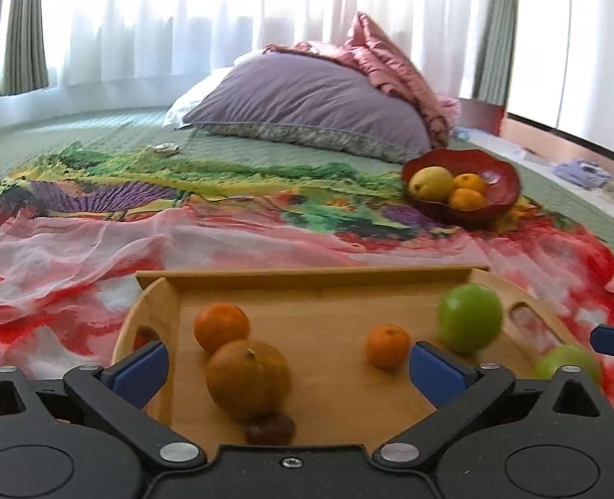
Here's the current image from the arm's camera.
> Quick check: how far is the spot at (596, 397) from the spot at (346, 15) (centimeters)? Digits only.
170.9
> Which sits closer to the camera, the spot at (314, 418) or the spot at (0, 130), in this frame?
spot at (314, 418)
> Find the depth of the spot at (346, 15). (in centimeters) Digits only.
140.5
> Identify whichever of the spot at (596, 397) and the spot at (153, 36) lies farther from the camera.
spot at (153, 36)
> What's the camera depth reading for the spot at (130, 267) (centimeters)? Digits only.
35.6
> Estimate the distance that separates the spot at (314, 418) and the spot at (472, 215). (in centimeters) Digits only.
42.8
> the depth at the spot at (472, 215) (centimeters)? Digits only.
53.7
